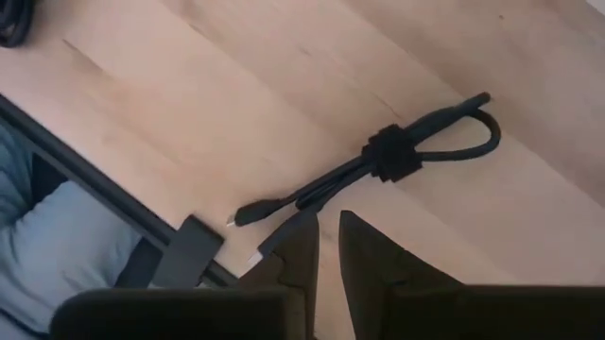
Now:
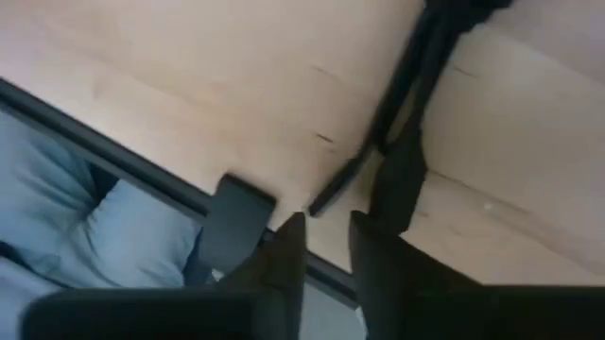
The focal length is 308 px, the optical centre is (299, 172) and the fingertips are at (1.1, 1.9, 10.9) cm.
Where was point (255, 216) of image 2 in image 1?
[206, 250]
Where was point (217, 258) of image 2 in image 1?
[167, 279]
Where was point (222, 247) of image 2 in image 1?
[173, 272]
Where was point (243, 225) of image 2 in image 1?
[195, 256]
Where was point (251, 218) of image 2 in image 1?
[203, 251]
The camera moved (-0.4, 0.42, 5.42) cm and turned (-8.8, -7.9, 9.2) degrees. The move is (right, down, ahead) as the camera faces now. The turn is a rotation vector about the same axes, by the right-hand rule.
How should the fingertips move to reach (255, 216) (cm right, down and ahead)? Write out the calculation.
Same point in image 1: (206, 250)
Lens distortion: small
Corrected for the turn = (206, 250) rotated by (8.8, 7.9, -9.2) degrees = (262, 209)
Disparity in x = 262 - 255 = 7 px, too small to triangulate
Depth by eye ≈ 12.8 cm
Right of the camera = (x - centre x) · depth / focal length = (255 - 299) · 12.8 / 308 = -1.8 cm
Down from the camera = (y - centre y) · depth / focal length = (216 - 172) · 12.8 / 308 = 1.8 cm
Offset = (right, down, depth) - fingertips = (-1.8, 1.8, 12.8) - (1.1, 1.9, 10.9) = (-2.9, -0.1, 1.9) cm
Between the fingers? no
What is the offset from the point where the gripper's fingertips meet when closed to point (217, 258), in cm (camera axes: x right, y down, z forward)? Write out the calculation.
Same point in image 1: (167, 279)
Lens distortion: small, but the shift is too small to rely on once the turn is undone
Depth by eye ≈ 13.7 cm
Right of the camera = (x - centre x) · depth / focal length = (217 - 299) · 13.7 / 308 = -3.6 cm
Down from the camera = (y - centre y) · depth / focal length = (258 - 172) · 13.7 / 308 = 3.8 cm
Offset = (right, down, depth) - fingertips = (-3.6, 3.8, 13.7) - (1.1, 1.9, 10.9) = (-4.7, 1.9, 2.8) cm
Between the fingers? no
